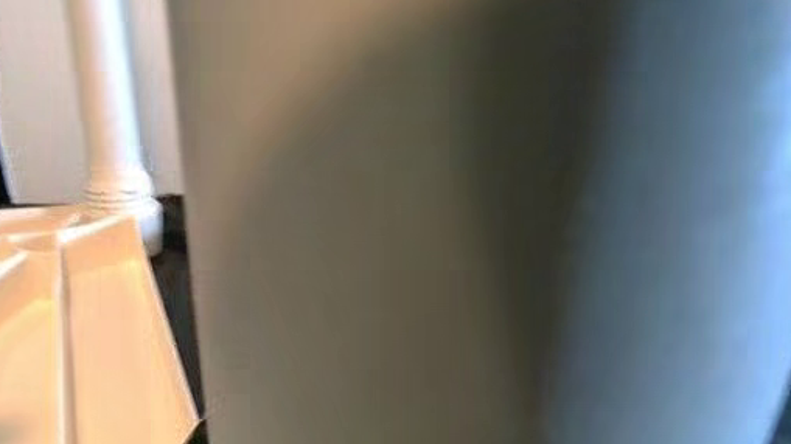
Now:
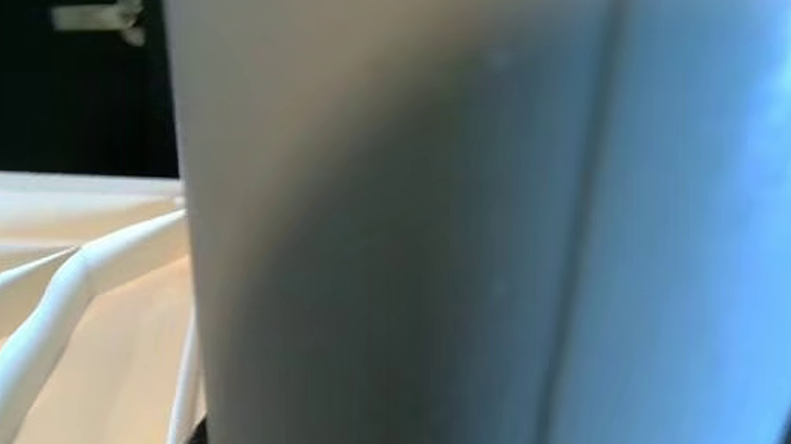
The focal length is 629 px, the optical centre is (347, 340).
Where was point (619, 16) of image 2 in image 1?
out of view
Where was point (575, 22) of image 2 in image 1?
out of view
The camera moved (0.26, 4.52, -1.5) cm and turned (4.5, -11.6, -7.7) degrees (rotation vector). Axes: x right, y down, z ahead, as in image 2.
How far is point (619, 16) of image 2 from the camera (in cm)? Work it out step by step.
In image 1: out of view, so can't triangulate
Depth ~ 4.1 cm
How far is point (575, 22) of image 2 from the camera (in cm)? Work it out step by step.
In image 1: out of view, so can't triangulate
Depth ~ 4.1 cm
